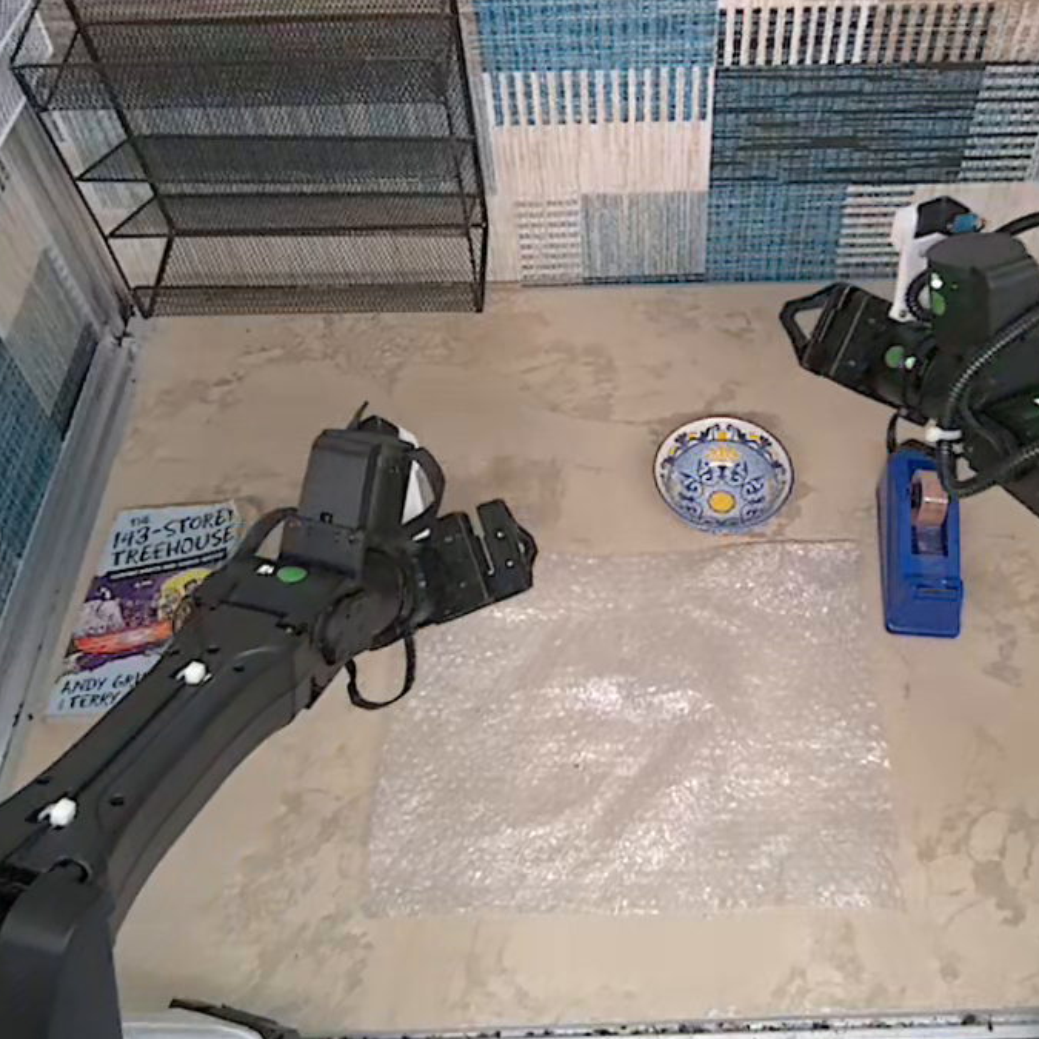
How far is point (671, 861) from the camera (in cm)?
85.9
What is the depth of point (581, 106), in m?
1.103
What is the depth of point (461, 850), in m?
0.861
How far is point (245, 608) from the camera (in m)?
0.603
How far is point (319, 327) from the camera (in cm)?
120.8
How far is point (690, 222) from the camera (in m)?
1.210
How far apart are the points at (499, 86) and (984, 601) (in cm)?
63.4
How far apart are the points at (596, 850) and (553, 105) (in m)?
0.659
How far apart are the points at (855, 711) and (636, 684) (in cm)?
17.4
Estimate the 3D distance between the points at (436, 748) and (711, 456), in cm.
35.3
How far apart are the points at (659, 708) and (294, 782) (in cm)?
28.8
